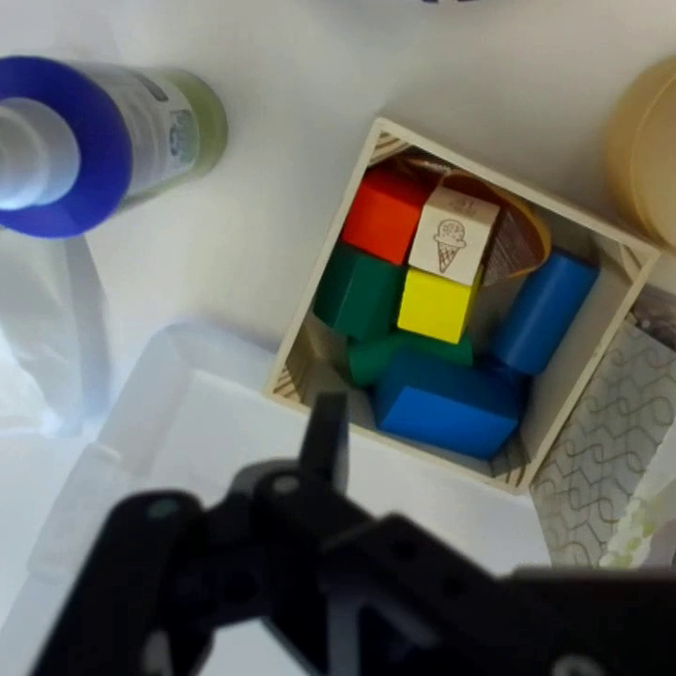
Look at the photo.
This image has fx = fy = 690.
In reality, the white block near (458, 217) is 30 mm wide.
